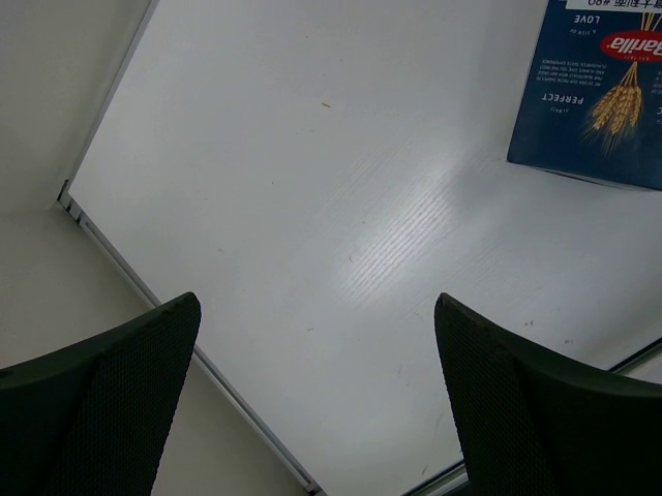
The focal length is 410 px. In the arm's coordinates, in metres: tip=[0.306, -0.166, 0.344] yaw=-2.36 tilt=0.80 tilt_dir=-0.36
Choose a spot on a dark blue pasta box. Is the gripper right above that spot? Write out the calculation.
Dark blue pasta box: pixel (590, 119)
Spot straight below the gripper: (444, 220)
Error right in the image ≈ 0.120 m
Error up in the image ≈ 0.092 m
Image right, in the arm's axes = (cos(yaw), sin(yaw)) = (cos(-2.36), sin(-2.36)) = (-0.710, -0.704)
Image up, in the arm's axes = (-sin(yaw), cos(yaw)) = (0.704, -0.710)
Move = error right * image right + error up * image up = 0.120 * (-0.710, -0.704) + 0.092 * (0.704, -0.710) = (-0.020, -0.150) m
Goal = tip + move = (0.306, -0.166) + (-0.020, -0.150) = (0.286, -0.316) m
Distance to move = sqrt((-0.020)^2 + (-0.150)^2) = 0.151 m
Lined up (within 0.02 m)? 0.151 >= 0.02, so no
